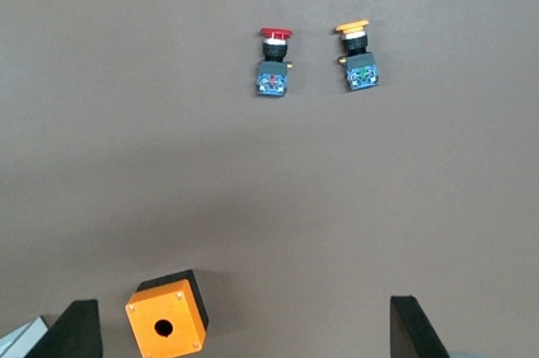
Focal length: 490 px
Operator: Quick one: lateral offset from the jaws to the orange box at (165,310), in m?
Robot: Approximately 0.115 m left.
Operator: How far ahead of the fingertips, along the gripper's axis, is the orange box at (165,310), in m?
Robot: 0.385 m along the approach axis.
